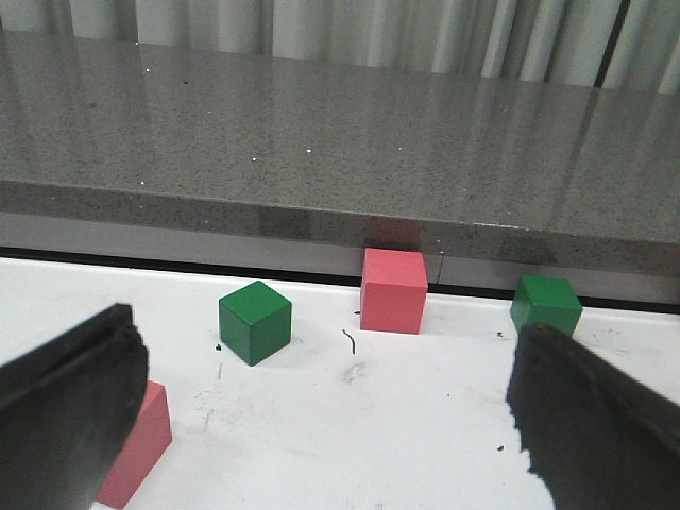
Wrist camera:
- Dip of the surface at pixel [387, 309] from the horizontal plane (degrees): 90 degrees
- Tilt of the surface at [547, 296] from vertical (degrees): 88 degrees
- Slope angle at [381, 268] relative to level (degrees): 1 degree
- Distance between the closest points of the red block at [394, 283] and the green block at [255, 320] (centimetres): 7 centimetres
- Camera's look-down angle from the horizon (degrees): 34 degrees
